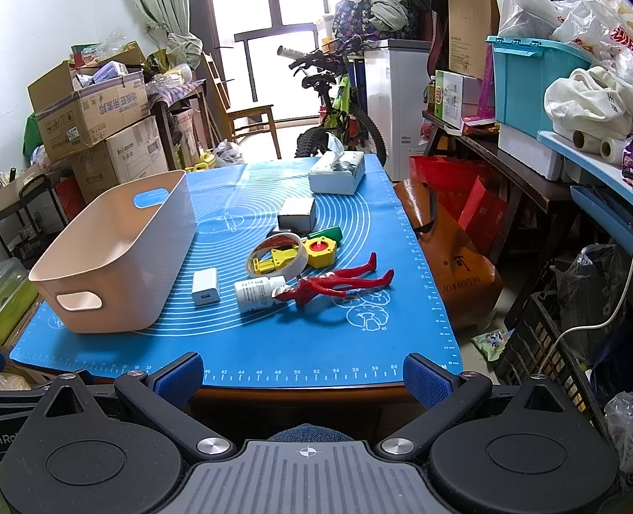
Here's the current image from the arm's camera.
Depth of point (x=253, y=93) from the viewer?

Approximately 2.99 m

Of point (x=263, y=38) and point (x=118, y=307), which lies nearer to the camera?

Point (x=118, y=307)

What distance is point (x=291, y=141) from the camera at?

Approximately 2.65 m

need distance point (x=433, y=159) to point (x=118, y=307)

Approximately 1.31 m

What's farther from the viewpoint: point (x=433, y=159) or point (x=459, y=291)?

Point (x=433, y=159)

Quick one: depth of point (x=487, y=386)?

Approximately 0.08 m

